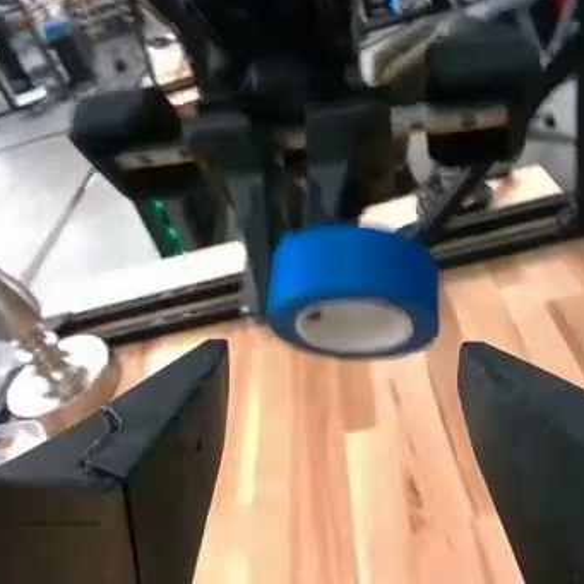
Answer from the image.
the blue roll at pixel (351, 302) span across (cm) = 6
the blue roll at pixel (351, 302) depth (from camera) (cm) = 17
